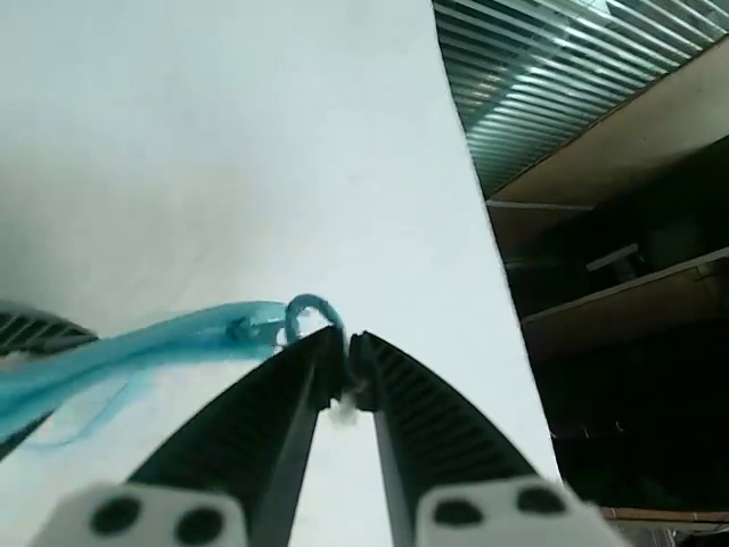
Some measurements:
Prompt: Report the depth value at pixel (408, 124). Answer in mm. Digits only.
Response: 570

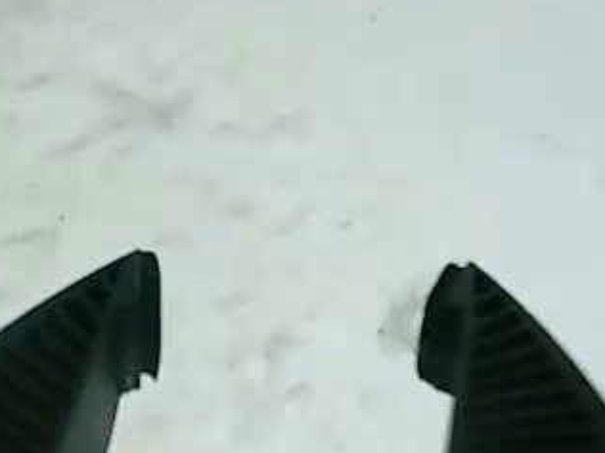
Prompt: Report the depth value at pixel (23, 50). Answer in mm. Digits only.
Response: 250

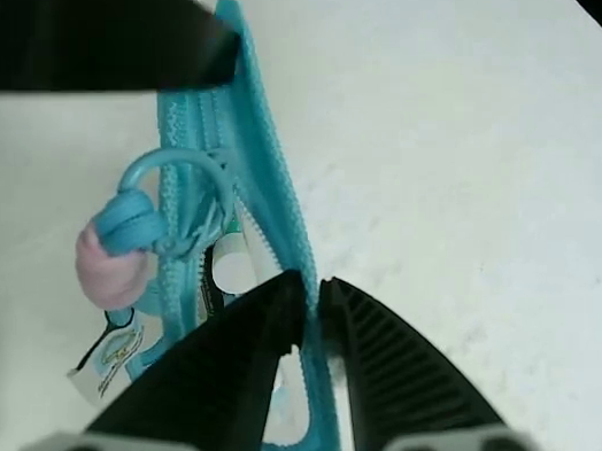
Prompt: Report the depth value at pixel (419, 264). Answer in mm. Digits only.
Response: 290

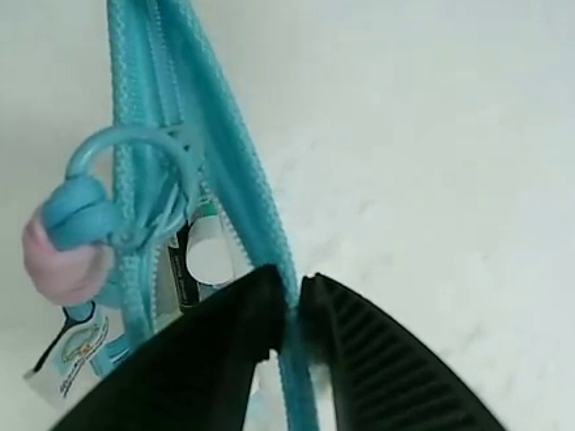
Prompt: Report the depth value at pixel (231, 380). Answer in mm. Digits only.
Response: 109

